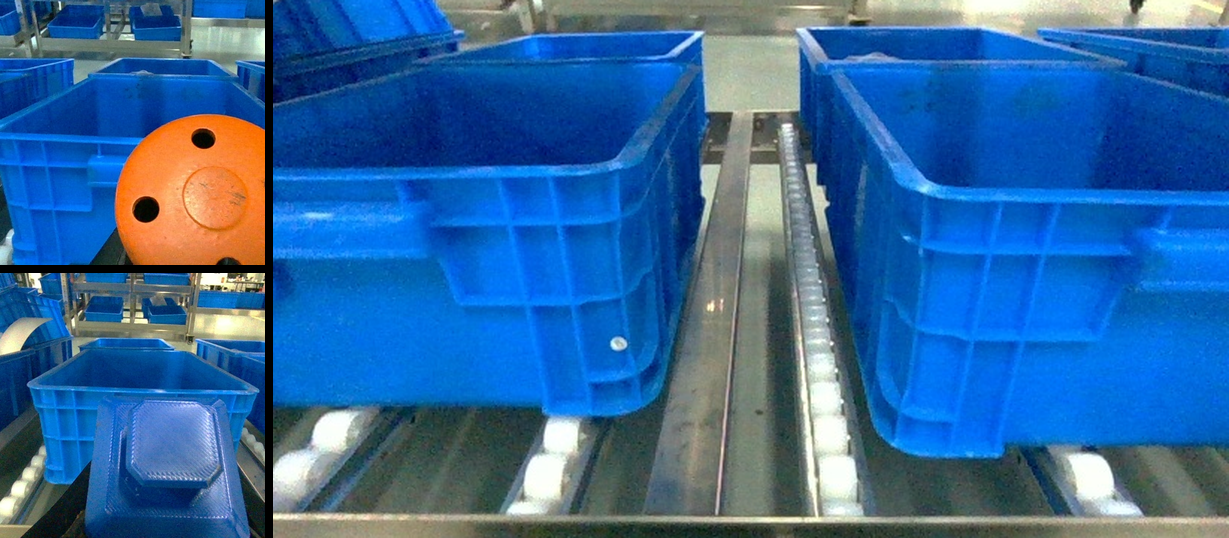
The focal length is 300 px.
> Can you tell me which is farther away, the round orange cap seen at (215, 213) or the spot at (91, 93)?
spot at (91, 93)
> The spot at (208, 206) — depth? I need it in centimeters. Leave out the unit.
6.1
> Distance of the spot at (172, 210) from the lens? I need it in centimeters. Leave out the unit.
6.3
